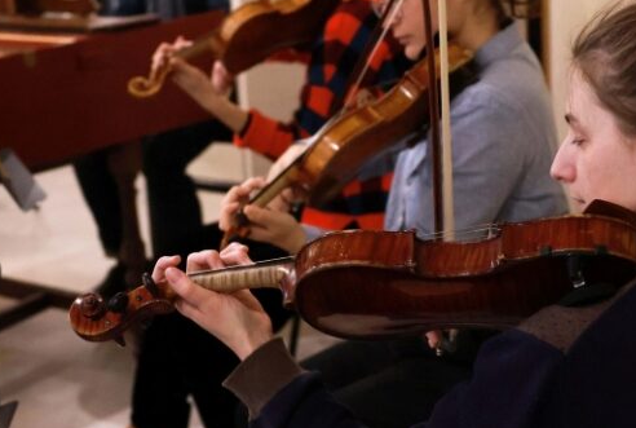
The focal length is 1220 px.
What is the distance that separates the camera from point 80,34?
3.01 metres

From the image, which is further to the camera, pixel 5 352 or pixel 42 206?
pixel 42 206

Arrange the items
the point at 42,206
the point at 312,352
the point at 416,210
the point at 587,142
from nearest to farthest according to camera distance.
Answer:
the point at 587,142, the point at 416,210, the point at 312,352, the point at 42,206

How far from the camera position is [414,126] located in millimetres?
1875

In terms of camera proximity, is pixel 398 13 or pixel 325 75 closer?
pixel 398 13

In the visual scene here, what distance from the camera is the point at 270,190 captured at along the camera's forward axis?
6.43ft

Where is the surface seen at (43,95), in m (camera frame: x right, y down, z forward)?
(-0.63, -0.27, 2.81)

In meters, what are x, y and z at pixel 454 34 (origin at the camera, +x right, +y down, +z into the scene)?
(0.21, -0.28, 1.88)

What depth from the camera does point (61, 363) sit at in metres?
3.18

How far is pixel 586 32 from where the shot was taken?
115 cm

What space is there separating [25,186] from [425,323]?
1.15 m

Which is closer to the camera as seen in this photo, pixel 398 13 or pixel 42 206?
pixel 398 13

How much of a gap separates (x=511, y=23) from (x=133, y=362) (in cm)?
160

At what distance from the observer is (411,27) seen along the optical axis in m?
1.87

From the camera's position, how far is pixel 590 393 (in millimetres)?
1002

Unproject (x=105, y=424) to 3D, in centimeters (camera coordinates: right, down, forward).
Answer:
(-49, 49, 282)

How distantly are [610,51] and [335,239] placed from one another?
33 cm

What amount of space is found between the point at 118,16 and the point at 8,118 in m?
1.02

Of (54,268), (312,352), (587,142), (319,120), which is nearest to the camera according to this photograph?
(587,142)

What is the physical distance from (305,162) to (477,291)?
2.61 ft

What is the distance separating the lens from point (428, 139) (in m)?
1.77

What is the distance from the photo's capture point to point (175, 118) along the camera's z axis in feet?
10.3

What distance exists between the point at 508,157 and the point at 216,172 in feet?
10.4
